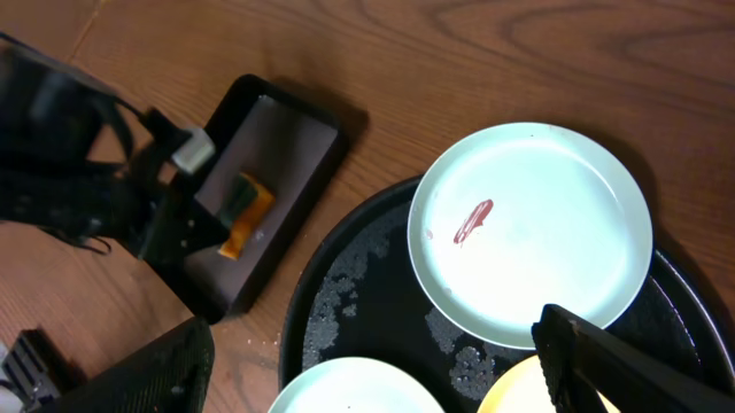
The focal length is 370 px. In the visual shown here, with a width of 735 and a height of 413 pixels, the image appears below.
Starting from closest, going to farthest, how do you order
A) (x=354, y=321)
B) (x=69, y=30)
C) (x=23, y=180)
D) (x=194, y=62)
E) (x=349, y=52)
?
(x=23, y=180) → (x=354, y=321) → (x=349, y=52) → (x=194, y=62) → (x=69, y=30)

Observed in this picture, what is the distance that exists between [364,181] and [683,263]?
28.6cm

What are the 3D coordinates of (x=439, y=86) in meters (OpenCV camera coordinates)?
(0.082, -0.129, 0.406)

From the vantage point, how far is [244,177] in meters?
0.441

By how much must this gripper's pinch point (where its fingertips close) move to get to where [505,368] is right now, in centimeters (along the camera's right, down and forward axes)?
(11.8, 10.2, 21.4)

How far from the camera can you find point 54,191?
0.276 meters

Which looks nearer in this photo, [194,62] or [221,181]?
[221,181]

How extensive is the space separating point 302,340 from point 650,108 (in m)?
0.390

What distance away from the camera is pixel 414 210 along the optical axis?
1.131 feet

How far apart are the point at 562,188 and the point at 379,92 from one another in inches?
8.96

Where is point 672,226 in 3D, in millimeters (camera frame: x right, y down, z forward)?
(245, 17, 293)

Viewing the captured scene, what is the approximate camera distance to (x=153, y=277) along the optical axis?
0.498 metres

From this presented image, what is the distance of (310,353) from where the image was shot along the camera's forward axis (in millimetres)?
379

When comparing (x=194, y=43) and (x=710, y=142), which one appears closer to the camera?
(x=710, y=142)

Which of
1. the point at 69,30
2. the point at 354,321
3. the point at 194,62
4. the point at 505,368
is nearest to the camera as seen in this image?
the point at 505,368

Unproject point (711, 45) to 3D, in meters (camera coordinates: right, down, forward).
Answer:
(0.296, -0.136, 0.315)

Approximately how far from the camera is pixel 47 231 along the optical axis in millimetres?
294

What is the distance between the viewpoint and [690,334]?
27.0cm

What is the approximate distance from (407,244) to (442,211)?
0.050 metres

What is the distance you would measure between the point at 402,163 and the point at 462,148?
8.4 cm

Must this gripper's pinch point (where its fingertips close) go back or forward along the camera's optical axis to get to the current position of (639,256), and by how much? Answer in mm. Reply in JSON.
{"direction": "forward", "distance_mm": 173}

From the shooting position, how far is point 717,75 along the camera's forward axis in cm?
30.9

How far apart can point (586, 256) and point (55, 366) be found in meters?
0.677

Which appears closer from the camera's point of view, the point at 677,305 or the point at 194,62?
the point at 677,305

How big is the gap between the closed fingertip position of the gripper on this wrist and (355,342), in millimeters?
288

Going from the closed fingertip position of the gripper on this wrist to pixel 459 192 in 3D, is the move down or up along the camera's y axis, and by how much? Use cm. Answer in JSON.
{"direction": "up", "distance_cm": 4.7}

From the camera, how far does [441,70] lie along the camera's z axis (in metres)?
0.411
